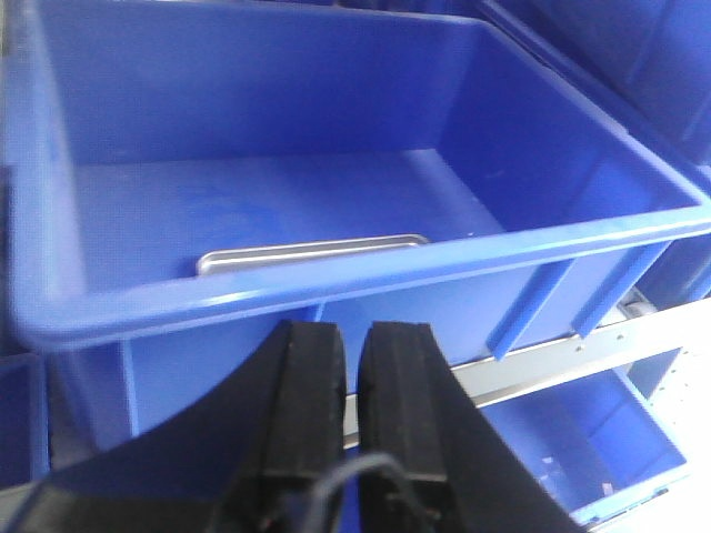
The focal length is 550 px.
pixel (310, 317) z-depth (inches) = 11.5
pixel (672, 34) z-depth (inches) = 20.6
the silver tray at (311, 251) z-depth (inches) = 20.3
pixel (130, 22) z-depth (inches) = 18.3
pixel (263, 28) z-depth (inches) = 20.3
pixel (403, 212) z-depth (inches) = 23.7
